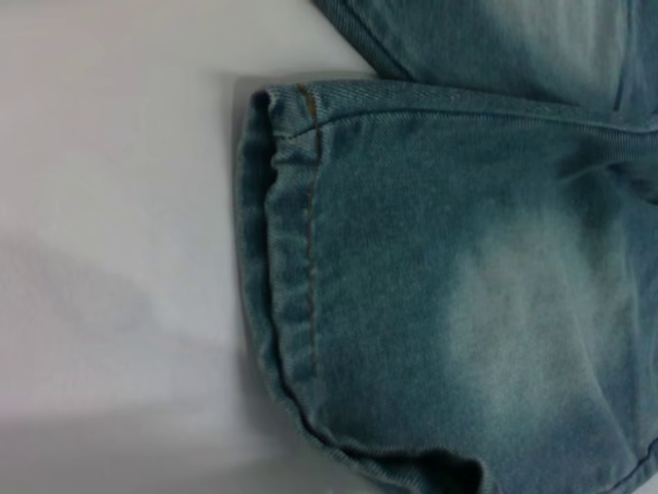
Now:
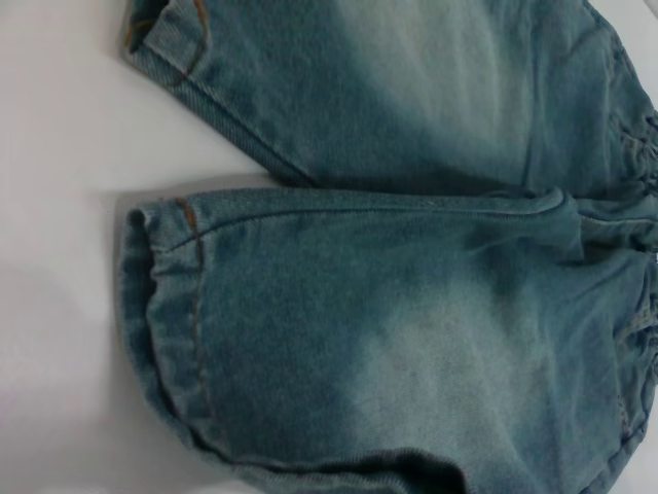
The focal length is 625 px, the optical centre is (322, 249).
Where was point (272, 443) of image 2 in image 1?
[375, 349]
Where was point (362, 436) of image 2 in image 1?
[455, 354]
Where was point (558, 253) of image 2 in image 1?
[649, 189]
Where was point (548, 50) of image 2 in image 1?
out of view
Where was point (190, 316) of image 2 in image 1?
[305, 212]
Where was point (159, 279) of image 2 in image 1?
[280, 167]
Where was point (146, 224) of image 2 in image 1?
[270, 108]
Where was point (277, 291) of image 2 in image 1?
[381, 197]
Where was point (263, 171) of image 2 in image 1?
[370, 70]
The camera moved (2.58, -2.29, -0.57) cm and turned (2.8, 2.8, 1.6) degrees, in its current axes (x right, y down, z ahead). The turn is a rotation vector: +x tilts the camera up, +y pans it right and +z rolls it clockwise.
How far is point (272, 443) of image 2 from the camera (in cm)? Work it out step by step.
Match in image 1: (375, 349)
Lens distortion: small
Corrected for the turn = (375, 349) rotated by (-2.8, -2.8, -1.6) degrees = (348, 379)
Shift in x = 348 - 272 = 76 px
Pixels from centre = 348 - 322 = 26 px
Depth = (focal length * move right - pixels from centre * move ahead) / shift = (625 * 2.58 - 26 * (-0.57)) / 76 = (1612.5 - (-14.82)) / 76 = 1627.32 / 76 = 21.4 cm
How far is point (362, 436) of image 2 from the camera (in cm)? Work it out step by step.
Match in image 1: (455, 354)
Lens distortion: small
Corrected for the turn = (455, 354) rotated by (-2.8, -2.8, -1.6) degrees = (428, 381)
Shift in x = 428 - 362 = 66 px
Pixels from centre = 428 - 322 = 106 px
Depth = (focal length * move right - pixels from centre * move ahead) / shift = (625 * 2.58 - 106 * (-0.57)) / 66 = (1612.5 - (-60.42)) / 66 = 1672.92 / 66 = 25.3 cm
